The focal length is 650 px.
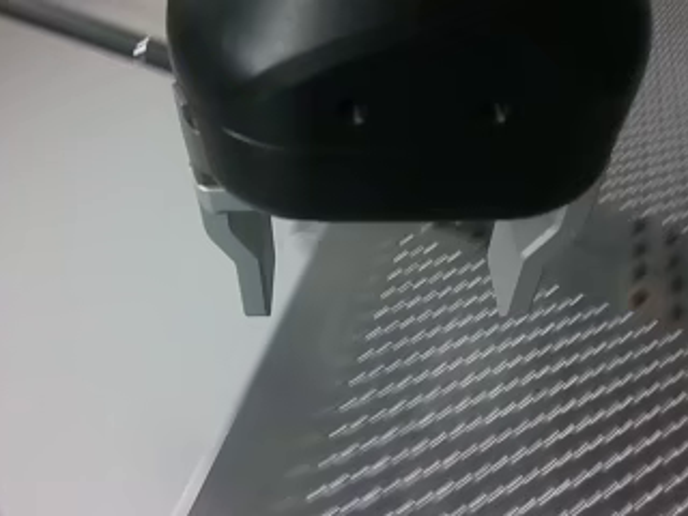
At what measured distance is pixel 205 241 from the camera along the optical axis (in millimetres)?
486

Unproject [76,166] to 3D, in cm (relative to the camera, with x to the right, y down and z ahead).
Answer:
(-21.0, -7.1, 51.3)

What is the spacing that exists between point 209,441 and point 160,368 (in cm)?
6.0

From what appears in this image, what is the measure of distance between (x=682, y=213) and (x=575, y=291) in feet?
0.59

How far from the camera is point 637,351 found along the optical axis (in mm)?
488

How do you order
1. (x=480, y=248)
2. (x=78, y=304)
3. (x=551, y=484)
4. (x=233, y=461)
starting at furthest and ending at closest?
(x=480, y=248) > (x=78, y=304) > (x=551, y=484) > (x=233, y=461)

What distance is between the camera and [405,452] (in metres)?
0.39

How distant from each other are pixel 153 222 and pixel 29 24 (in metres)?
0.29

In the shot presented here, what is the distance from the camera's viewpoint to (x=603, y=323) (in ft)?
1.64

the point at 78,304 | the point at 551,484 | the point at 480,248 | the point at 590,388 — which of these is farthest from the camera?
the point at 480,248

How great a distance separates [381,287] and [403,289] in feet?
0.05

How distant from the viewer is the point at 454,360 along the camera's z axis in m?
0.45

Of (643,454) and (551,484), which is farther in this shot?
(643,454)

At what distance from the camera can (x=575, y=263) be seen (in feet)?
1.78

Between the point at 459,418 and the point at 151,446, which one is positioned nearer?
the point at 151,446

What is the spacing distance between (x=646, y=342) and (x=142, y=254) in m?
0.38

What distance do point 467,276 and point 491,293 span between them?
22 millimetres

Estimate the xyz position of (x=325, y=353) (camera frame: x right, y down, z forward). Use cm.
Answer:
(-1.2, 6.3, 43.0)

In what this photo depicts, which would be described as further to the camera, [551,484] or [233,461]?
[551,484]

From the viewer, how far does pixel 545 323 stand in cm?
48.8

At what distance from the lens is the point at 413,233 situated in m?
0.53

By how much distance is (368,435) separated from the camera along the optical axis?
1.293 feet

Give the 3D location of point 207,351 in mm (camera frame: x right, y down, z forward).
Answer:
(-88, 60, 418)
